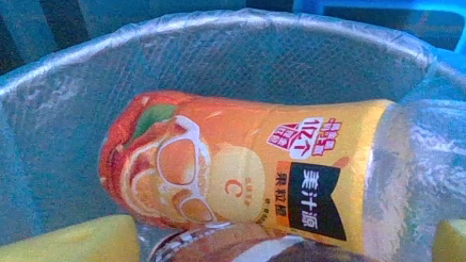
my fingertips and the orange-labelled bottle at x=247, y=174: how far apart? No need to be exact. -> approx. 6 cm
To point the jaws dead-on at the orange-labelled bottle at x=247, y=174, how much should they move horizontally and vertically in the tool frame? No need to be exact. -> 1 cm left, 2 cm down
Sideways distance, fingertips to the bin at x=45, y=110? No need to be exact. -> 10 cm left
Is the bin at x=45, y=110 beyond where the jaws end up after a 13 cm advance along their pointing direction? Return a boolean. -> false
